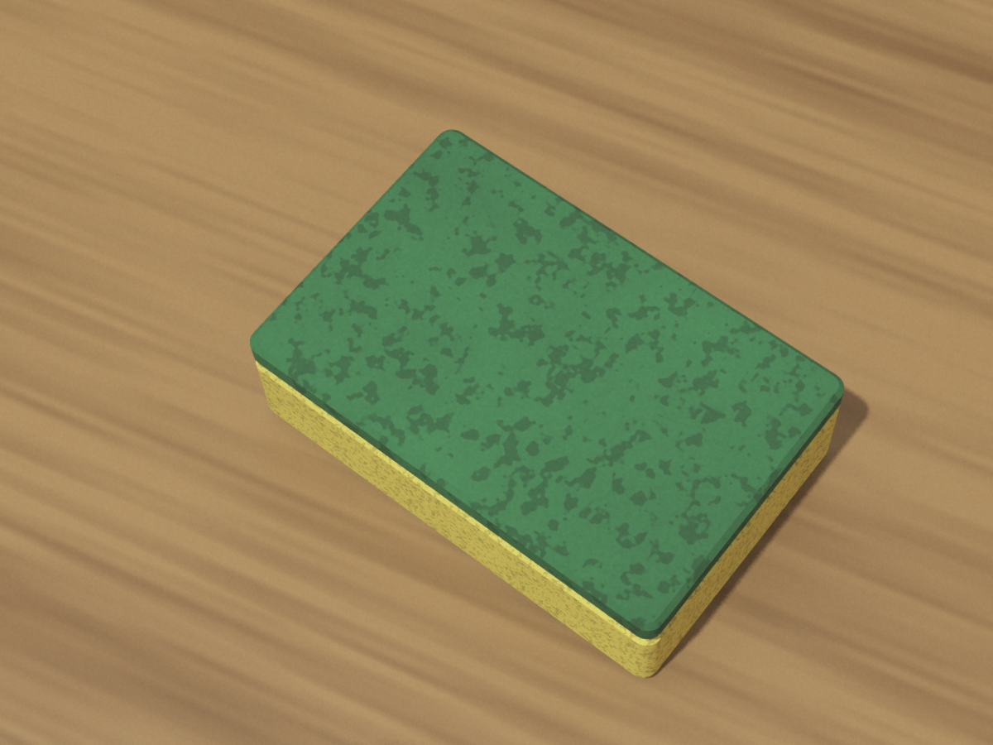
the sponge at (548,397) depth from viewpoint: 12.9 inches.
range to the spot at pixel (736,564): 13.3 inches.
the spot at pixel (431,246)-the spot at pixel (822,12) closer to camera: The spot at pixel (431,246).
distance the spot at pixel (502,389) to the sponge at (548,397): 0.3 inches.
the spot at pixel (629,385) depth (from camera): 12.9 inches.
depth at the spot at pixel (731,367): 13.0 inches.
